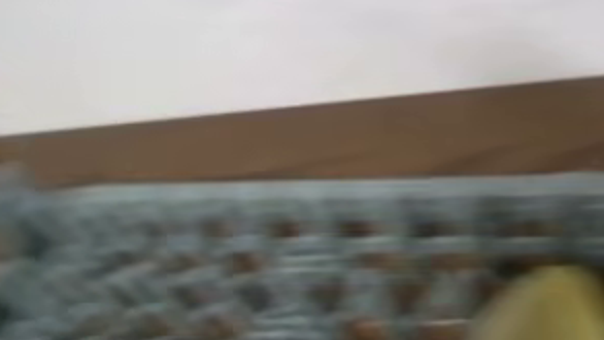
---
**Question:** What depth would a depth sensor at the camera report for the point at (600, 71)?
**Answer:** 51.3 cm, roughly.

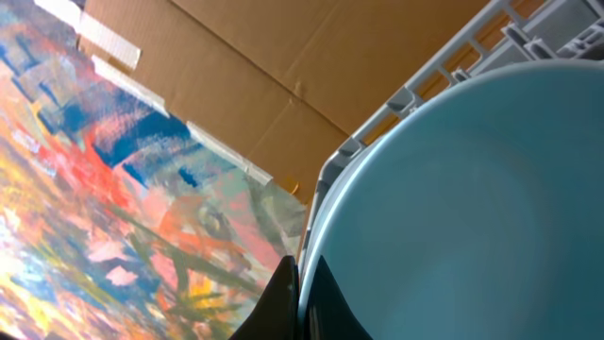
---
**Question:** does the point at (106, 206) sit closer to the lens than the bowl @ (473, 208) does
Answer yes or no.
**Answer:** no

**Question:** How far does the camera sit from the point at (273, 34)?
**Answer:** Roughly 54.4 cm.

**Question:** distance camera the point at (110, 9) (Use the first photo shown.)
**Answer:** Its depth is about 59.6 cm.

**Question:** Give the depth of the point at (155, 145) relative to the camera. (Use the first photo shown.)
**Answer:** 68.3 cm from the camera.

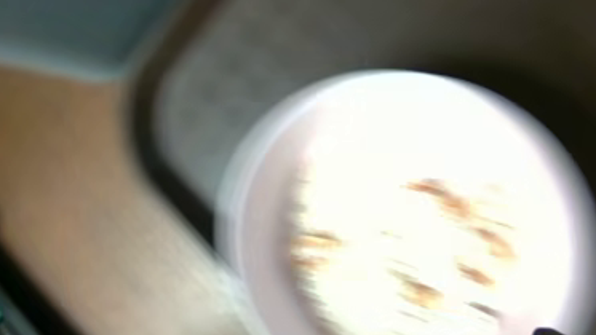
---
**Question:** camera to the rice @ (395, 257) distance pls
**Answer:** I'd say 20.9 cm.

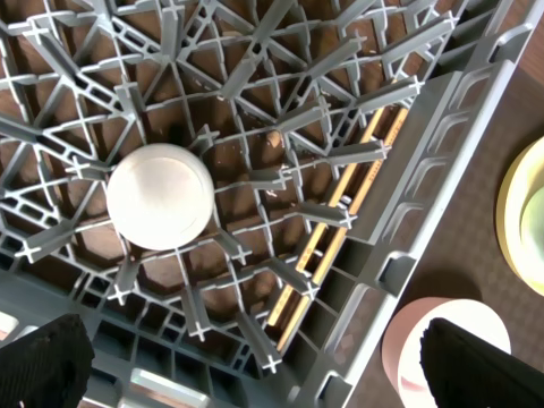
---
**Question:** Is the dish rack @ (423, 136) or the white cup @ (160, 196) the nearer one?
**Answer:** The closer one is the white cup.

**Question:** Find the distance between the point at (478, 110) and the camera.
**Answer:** It's roughly 27.0 cm from the lens.

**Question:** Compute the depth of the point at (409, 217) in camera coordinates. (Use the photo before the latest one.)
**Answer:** Depth: 20.9 cm.

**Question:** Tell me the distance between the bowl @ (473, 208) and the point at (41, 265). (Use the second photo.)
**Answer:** Close to 154.4 cm.

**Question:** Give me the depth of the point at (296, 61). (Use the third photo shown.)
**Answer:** 23.3 cm or so.

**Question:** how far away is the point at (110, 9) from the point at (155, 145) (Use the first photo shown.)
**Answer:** Roughly 14.2 cm.

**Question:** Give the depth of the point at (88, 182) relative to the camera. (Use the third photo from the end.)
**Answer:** Approximately 87.5 cm.

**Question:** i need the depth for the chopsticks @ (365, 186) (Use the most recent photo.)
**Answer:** About 33.0 cm.

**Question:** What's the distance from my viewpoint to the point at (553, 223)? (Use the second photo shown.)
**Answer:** It's 11.2 cm away.

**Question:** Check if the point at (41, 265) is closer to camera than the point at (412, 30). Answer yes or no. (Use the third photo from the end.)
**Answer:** no

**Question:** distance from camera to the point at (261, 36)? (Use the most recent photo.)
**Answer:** 29.2 cm from the camera.

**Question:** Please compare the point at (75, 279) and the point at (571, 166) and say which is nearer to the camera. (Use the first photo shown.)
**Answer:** the point at (571, 166)

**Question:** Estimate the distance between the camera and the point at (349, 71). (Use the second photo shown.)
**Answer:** 55.5 cm, roughly.

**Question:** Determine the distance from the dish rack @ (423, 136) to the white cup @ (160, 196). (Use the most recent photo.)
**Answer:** About 22.3 cm apart.

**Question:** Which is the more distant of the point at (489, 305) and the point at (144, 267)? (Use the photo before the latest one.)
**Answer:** I think the point at (144, 267).

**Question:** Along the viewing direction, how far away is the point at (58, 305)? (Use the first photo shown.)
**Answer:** It's about 55.3 cm away.

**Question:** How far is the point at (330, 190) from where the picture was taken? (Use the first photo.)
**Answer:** Estimated at 52.3 cm.

